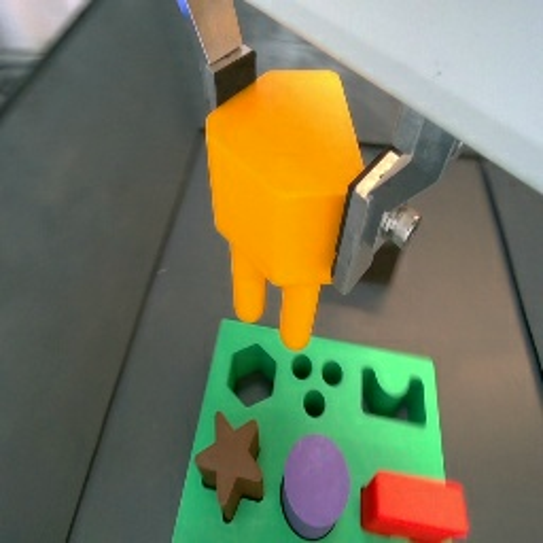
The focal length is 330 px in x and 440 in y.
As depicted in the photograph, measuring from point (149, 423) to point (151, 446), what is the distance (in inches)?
0.80

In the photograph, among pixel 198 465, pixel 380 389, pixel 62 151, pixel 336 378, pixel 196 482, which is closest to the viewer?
pixel 198 465

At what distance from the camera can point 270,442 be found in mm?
312

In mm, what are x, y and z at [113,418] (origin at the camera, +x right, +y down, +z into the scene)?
(-173, 124, 375)

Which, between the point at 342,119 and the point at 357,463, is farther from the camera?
the point at 357,463

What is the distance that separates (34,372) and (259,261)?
303 mm

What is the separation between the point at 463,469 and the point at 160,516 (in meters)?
0.314

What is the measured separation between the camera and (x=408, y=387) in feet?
1.153

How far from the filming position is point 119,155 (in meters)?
0.464

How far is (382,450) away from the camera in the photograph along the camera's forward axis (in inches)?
12.08

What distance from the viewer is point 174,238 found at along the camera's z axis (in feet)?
1.638

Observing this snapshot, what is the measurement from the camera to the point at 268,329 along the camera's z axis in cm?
36.8

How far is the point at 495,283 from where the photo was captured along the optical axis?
0.450 meters

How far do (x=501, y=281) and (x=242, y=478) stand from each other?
1.347 feet

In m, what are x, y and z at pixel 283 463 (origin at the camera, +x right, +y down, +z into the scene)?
(0.017, 0.130, 0.303)

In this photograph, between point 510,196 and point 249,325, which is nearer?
point 249,325

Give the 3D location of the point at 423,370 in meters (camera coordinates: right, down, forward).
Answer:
(0.164, 0.075, 0.343)

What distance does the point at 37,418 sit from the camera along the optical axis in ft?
1.052

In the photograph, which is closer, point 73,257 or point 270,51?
point 73,257

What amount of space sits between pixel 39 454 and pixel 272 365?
23.7 centimetres

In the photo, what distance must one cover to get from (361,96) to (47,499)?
602mm

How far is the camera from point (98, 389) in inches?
14.65

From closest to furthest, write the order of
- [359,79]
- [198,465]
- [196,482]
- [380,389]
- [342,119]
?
1. [342,119]
2. [198,465]
3. [196,482]
4. [380,389]
5. [359,79]
